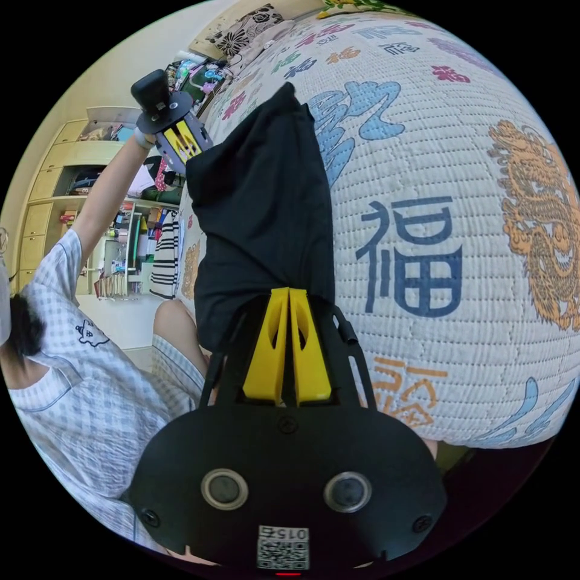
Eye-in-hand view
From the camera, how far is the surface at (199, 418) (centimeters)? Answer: 4.3 cm
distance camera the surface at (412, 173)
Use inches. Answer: 3.1 in
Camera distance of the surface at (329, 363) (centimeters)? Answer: 6.9 cm
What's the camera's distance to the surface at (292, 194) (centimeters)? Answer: 14.1 cm
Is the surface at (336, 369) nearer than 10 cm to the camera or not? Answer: Yes
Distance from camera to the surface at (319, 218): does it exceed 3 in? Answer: Yes
